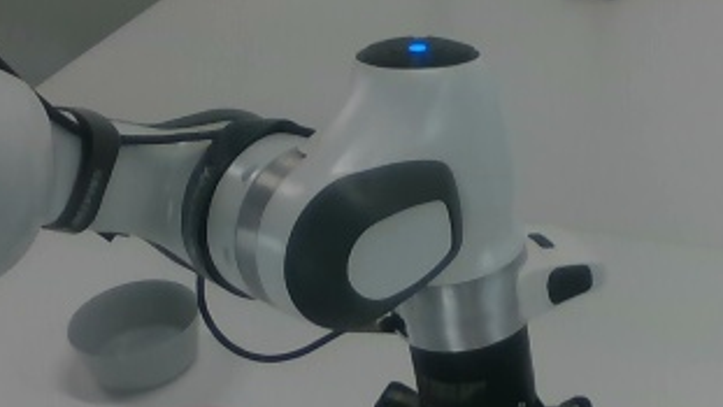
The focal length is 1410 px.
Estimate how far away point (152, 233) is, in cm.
79.8
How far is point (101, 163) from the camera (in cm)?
75.0
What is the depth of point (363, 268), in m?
0.731
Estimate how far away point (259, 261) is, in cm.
74.0
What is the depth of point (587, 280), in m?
0.855
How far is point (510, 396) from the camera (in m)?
0.861
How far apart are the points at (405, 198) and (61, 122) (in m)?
0.181
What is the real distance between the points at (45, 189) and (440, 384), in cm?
32.1
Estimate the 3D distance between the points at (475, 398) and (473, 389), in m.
0.007
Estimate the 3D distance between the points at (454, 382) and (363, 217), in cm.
16.8
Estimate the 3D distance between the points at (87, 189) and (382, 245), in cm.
16.0
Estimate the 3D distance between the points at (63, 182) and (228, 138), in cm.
10.1
